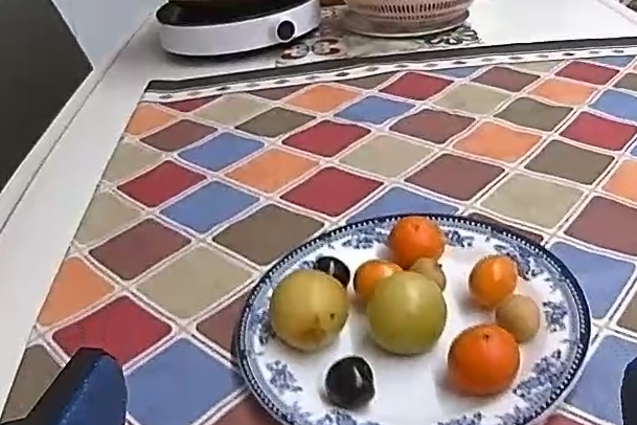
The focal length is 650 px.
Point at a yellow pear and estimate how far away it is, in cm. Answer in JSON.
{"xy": [311, 309], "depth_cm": 36.5}
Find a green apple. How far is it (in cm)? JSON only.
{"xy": [405, 311], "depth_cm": 36.3}
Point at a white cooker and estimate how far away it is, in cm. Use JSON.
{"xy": [241, 10], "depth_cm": 86.2}
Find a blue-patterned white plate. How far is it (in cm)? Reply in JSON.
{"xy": [549, 387], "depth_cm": 33.1}
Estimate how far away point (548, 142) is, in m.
0.600
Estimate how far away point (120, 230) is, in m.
0.521
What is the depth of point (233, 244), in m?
0.492
